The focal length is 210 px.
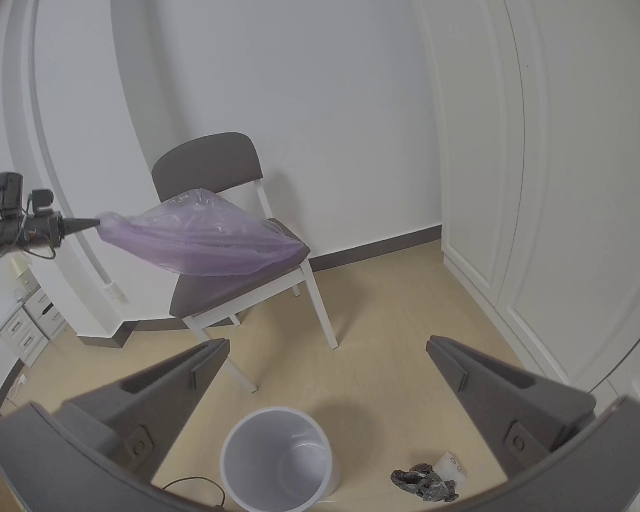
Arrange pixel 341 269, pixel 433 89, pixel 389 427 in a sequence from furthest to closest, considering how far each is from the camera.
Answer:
pixel 341 269, pixel 433 89, pixel 389 427

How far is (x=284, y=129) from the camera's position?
808 millimetres

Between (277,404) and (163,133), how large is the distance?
1.122 metres

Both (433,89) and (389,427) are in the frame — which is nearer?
(389,427)

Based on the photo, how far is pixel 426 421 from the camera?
475 millimetres

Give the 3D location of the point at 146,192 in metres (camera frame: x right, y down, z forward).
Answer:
(-0.654, -0.223, 0.650)

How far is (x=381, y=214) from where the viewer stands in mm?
1033

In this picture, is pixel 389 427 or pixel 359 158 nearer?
pixel 389 427

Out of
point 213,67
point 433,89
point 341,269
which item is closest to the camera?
point 433,89

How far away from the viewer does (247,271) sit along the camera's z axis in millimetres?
500

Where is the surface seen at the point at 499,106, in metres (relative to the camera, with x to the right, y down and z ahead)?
(0.427, -0.342, 0.335)

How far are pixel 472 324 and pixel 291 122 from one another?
106.3 centimetres

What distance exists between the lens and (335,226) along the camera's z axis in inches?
41.66

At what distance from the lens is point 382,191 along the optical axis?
971mm

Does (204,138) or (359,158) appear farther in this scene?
(359,158)

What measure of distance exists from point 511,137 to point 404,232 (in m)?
0.759

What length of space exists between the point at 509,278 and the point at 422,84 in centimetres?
85.1

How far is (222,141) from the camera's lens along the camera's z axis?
0.648 metres

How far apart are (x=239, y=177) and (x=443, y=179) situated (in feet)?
2.532

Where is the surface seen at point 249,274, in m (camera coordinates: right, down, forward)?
(-0.171, 0.045, 0.511)

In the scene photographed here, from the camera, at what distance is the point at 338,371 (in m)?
0.689

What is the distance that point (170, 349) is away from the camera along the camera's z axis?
91.7 cm

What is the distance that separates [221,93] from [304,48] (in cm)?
39.4
